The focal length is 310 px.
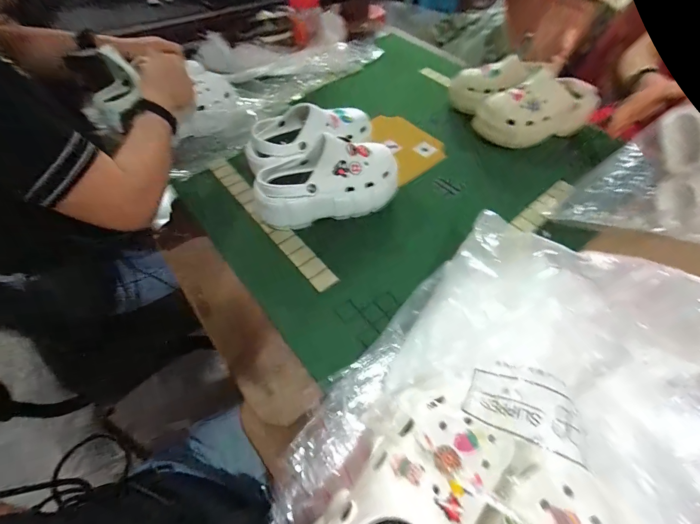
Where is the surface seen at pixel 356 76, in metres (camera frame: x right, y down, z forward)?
(0.018, -0.543, 0.918)

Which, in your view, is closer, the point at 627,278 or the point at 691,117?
the point at 627,278

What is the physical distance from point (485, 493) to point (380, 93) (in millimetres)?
1099

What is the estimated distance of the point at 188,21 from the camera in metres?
0.88

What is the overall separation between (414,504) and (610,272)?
357 millimetres

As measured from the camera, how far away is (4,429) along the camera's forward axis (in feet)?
1.63

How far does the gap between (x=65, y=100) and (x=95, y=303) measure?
1.441ft

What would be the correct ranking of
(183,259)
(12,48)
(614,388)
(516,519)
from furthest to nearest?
(12,48)
(183,259)
(614,388)
(516,519)

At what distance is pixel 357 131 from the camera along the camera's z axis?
2.093 feet

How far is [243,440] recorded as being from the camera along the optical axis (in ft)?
1.54

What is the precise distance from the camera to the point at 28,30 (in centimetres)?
61.6

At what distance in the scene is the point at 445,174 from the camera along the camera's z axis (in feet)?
2.10

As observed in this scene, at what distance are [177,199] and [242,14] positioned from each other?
642 millimetres

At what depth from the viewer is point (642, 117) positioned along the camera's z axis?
0.62 metres

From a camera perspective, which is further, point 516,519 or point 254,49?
point 254,49

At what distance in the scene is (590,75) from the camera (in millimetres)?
1001

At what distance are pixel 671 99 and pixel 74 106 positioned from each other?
119.3 cm

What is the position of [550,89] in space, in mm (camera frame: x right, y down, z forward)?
(403, -348, 632)

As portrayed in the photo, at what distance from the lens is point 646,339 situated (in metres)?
0.35

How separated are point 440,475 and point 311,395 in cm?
17.6

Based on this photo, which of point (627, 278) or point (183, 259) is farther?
point (183, 259)

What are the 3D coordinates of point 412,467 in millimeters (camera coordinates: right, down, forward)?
(58, 193, 295)

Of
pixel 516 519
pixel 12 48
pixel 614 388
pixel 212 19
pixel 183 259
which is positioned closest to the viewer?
pixel 516 519
